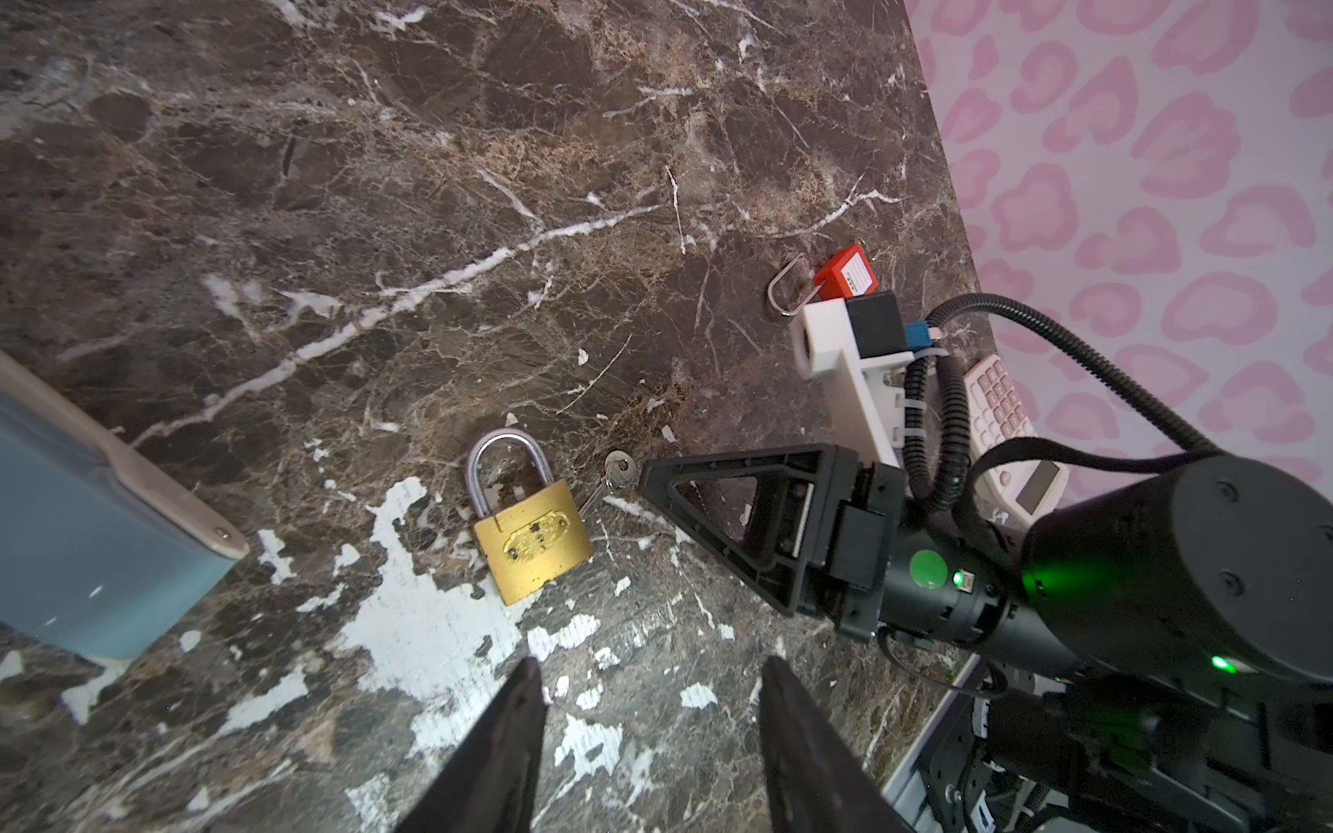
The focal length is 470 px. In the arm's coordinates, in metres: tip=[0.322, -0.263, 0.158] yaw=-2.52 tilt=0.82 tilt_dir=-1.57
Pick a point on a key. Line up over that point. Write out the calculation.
Key: at (618, 469)
Where the gripper would land: (474, 583)
Offset right in the picture ≈ 0.075 m
Offset up in the picture ≈ 0.051 m
Picture right, in the arm's axes = (cos(yaw), sin(yaw)) = (cos(-2.52), sin(-2.52)) = (-0.813, -0.582)
Picture up, in the arm's axes = (-sin(yaw), cos(yaw)) = (0.582, -0.813)
Move = offset right × picture right + offset up × picture up = 0.075 × (-0.813, -0.582) + 0.051 × (0.582, -0.813) = (-0.031, -0.085) m
Goal = tip + move = (0.322, -0.263) + (-0.031, -0.085) = (0.291, -0.348) m
Length of the move = √((-0.031)² + (-0.085)²) = 0.090 m
Lined up before moving (within 0.02 m)? 0.090 ≥ 0.02, so no
